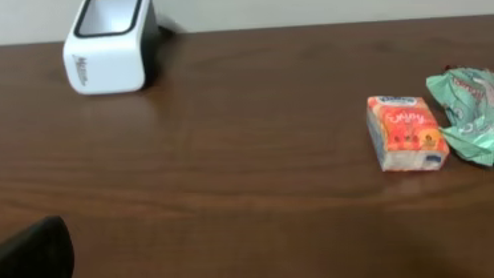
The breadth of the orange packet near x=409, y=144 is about 5.5 cm.
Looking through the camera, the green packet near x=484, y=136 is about 33.4 cm away.
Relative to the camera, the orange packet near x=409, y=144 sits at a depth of 33.8 cm.
